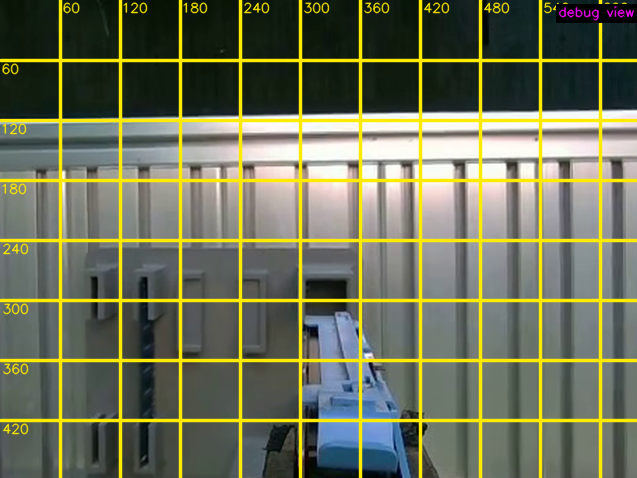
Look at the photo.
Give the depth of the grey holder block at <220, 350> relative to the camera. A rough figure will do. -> About 41 centimetres
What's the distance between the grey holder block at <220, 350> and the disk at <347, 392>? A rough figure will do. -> About 27 centimetres
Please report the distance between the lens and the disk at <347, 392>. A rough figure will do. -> About 15 centimetres
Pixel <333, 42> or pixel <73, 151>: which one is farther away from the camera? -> Pixel <333, 42>
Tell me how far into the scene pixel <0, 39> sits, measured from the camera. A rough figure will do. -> About 122 centimetres
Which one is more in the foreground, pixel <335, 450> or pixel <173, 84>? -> Pixel <335, 450>
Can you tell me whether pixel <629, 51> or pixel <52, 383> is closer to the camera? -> Pixel <52, 383>
